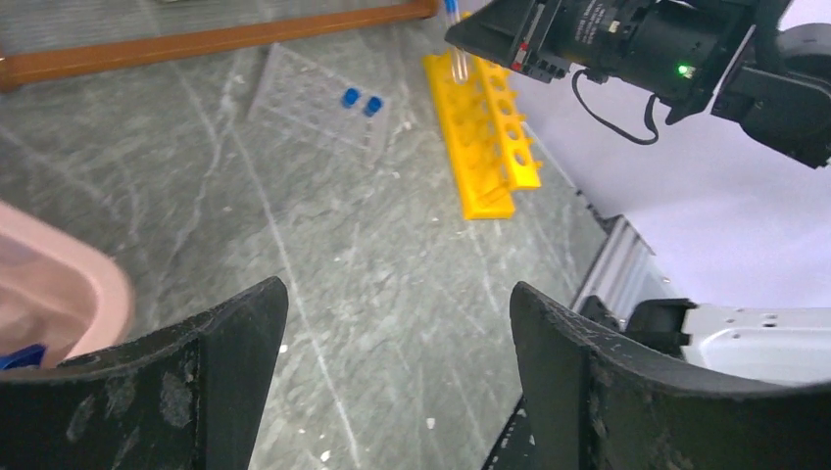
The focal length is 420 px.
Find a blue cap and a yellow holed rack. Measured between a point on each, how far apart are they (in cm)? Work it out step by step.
Blue cap: pixel (350, 95), depth ≈ 37.7 cm
Yellow holed rack: pixel (489, 142), depth ≈ 49.7 cm
Gap in the image plane ≈ 14.6 cm
Depth gap = 49.7 - 37.7 = 12.0 cm
Total distance = sqrt(gap in the image plane^2 + depth gap^2) = sqrt(14.6^2 + 12.0^2) = 18.9 cm
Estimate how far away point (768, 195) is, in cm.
56.8
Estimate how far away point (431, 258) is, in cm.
47.2
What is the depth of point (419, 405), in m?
0.406
